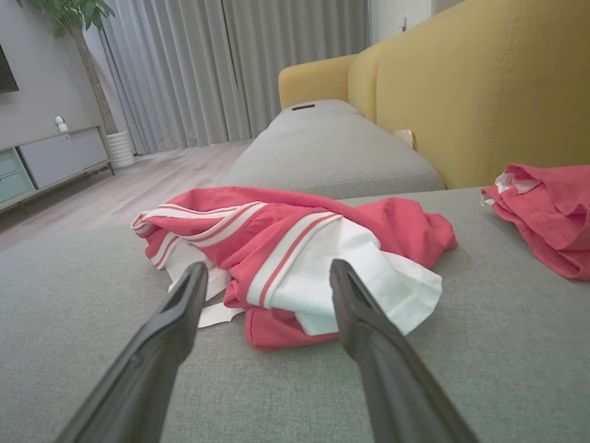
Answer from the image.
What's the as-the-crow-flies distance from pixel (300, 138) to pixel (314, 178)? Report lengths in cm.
Estimated: 38.1 cm.
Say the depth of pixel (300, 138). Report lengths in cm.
Its depth is about 104.6 cm.
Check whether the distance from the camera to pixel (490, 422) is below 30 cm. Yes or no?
yes
